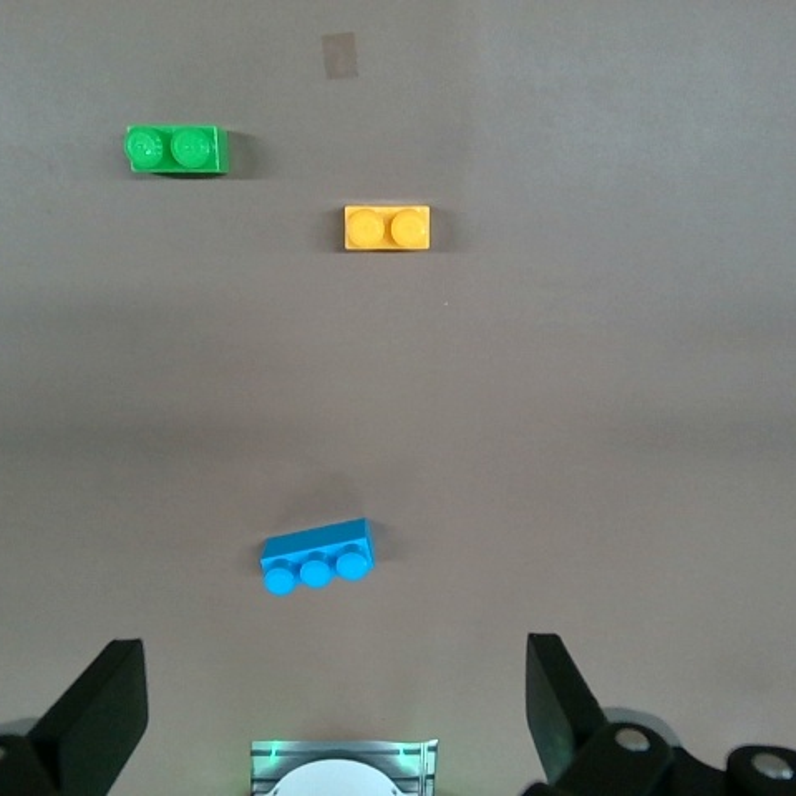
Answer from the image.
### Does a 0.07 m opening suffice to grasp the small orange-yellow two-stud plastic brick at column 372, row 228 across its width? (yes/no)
yes

